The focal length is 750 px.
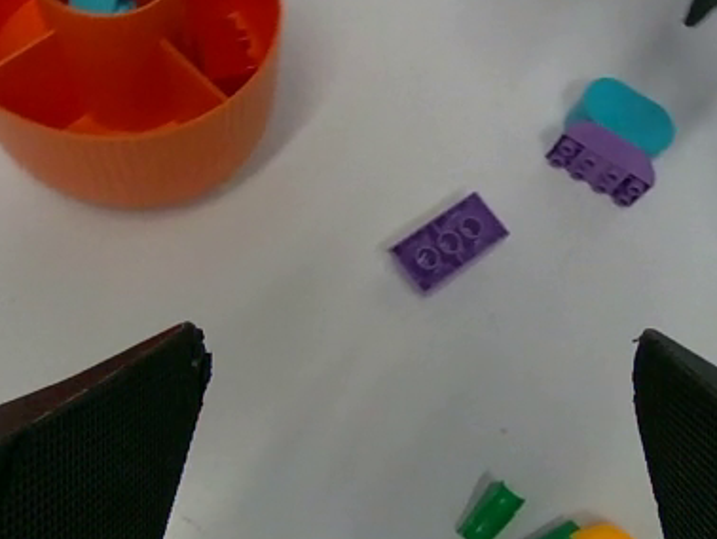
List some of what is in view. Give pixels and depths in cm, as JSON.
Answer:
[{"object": "flat purple brick", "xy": [450, 243], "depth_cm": 41.2}, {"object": "orange tub", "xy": [103, 31], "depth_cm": 31.9}]

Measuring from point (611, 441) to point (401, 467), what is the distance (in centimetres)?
12.0

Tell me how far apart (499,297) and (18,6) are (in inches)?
11.81

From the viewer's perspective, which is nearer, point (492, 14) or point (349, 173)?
point (349, 173)

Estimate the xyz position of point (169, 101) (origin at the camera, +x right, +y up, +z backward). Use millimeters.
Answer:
(-93, 84, -380)

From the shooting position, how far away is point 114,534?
0.12m

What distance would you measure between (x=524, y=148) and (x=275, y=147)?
0.15 metres

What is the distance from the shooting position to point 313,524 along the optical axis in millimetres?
368

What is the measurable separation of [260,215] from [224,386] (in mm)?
96

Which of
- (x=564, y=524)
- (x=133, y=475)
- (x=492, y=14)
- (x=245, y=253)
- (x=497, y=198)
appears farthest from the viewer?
(x=492, y=14)

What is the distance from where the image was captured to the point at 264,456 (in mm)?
376

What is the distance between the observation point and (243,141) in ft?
1.24

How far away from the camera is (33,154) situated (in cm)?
34.7

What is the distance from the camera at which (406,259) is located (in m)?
0.40

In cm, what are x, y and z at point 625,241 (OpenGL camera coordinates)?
(16.5, 1.7, -44.5)

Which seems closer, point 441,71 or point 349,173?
point 349,173

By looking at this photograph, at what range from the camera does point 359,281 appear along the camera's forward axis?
1.356ft

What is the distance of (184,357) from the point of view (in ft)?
0.47
